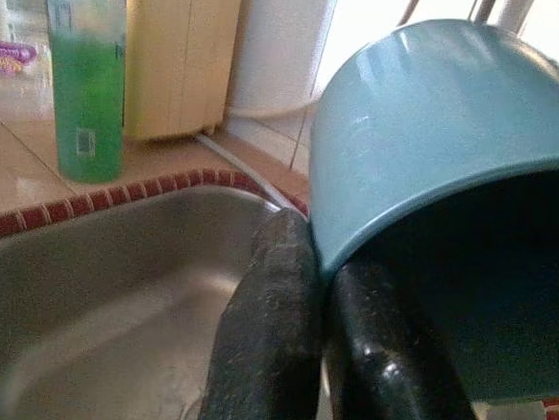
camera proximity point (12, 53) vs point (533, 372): point (533, 372)
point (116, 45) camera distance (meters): 0.327
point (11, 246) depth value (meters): 0.306
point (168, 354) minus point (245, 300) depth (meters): 0.374
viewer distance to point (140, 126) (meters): 0.429
